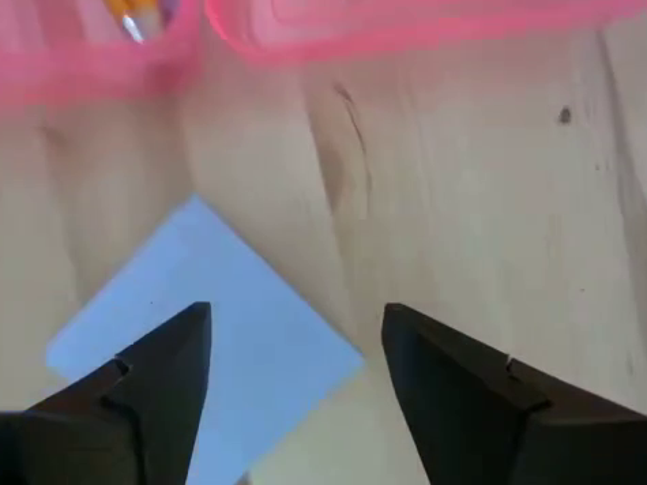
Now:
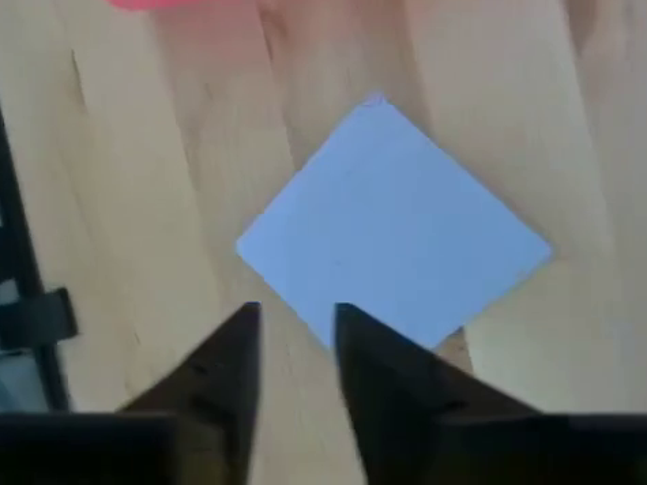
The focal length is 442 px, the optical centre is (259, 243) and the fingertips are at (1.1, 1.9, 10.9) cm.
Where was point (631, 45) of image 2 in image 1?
[370, 207]
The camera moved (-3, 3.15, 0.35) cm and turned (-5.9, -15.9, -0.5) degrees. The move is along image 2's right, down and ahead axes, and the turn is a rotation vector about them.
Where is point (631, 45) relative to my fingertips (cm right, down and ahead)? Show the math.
Same point in image 1: (370, 207)
Lens distortion: small
Without the rotation = (370, 207) rotated by (5.9, 15.9, 0.5) degrees = (518, 155)
Parallax in x = 518 − 631 = -113 px
Pixels from centre = 518 − 259 = 259 px
Depth = (focal length × move right − pixels from centre × move ahead) ÷ parallax = (442 × (-3) − 259 × 0.35) ÷ (-113) = (-1326 − 90.65) ÷ (-113) = -1416.65 ÷ (-113) = 12.5 cm
Right of the camera = (x − centre x) × depth ÷ focal length = (631 − 259) × 12.5 ÷ 442 = 10.5 cm
Down from the camera = (y − centre y) × depth ÷ focal length = (45 − 243) × 12.5 ÷ 442 = -5.6 cm
From the fingertips = (right, down, depth) − fingertips = (10.5, -5.6, 12.5) − (1.1, 1.9, 10.9) = (9.4, -7.5, 1.6) cm
Between the fingers? no
